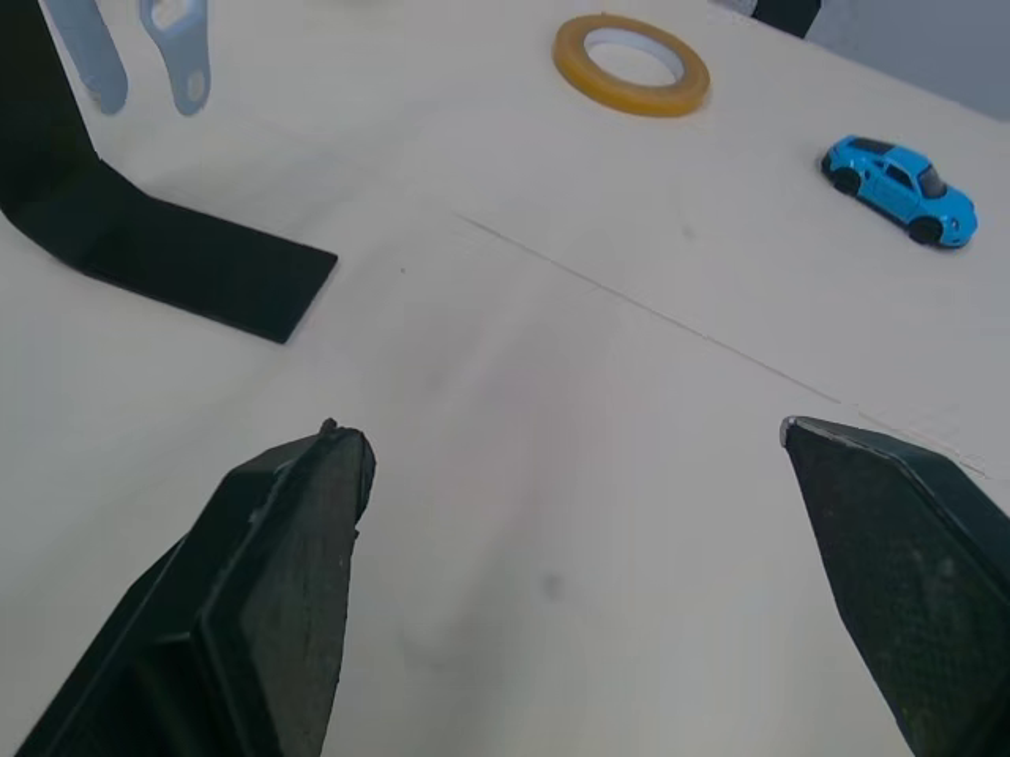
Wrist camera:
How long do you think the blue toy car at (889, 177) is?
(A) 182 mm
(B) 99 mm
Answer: B
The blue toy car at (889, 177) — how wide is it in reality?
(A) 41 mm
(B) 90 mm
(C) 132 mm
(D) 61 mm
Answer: A
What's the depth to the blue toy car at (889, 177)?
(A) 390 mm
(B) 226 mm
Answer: A
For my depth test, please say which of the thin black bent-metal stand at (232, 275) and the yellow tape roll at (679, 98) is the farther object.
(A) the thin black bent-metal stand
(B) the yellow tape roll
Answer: B
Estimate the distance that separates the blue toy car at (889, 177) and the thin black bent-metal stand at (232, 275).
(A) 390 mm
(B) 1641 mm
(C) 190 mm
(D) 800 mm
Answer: A
